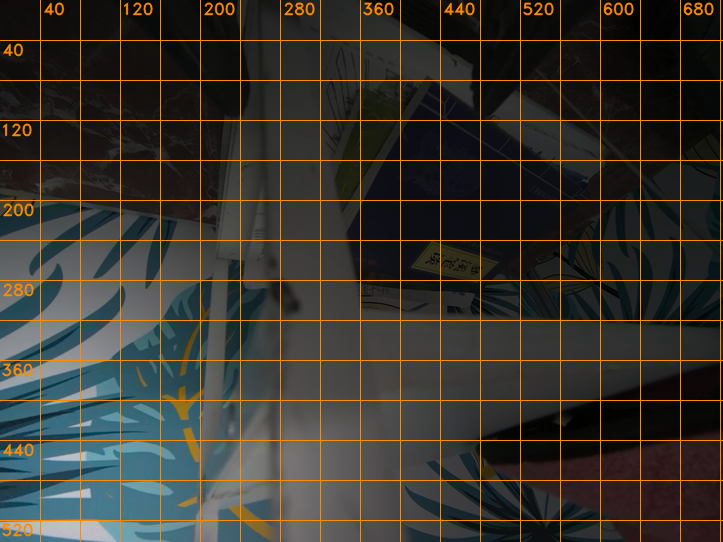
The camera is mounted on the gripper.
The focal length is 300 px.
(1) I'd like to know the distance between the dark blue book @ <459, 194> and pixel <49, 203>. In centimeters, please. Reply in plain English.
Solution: Best guess: 52.4 centimetres.
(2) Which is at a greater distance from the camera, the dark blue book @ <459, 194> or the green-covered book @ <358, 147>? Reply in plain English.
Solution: The dark blue book is farther.
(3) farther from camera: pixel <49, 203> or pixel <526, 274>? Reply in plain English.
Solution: Pixel <526, 274>, it's more distant.
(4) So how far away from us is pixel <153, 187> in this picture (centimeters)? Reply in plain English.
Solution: 40.0 centimetres, roughly.
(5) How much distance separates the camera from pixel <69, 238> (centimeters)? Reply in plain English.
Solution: 39.7 centimetres from the camera.
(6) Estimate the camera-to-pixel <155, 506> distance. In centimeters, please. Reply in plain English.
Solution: That's 29.9 centimetres.
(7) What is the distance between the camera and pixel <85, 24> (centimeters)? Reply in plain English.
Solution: 26.9 centimetres from the camera.
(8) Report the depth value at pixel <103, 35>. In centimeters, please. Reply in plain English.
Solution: I'd say 27.7 centimetres.
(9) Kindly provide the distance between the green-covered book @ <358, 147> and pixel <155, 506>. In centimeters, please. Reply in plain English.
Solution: I'd say 37.0 centimetres.
